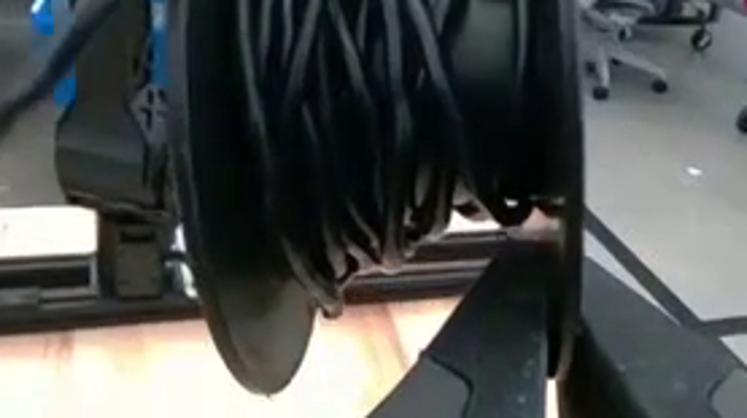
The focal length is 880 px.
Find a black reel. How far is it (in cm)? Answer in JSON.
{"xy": [370, 39], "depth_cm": 11.1}
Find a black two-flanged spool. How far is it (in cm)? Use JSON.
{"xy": [513, 82], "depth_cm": 11.0}
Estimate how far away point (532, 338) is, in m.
0.079
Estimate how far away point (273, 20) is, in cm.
10.8
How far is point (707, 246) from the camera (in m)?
2.531
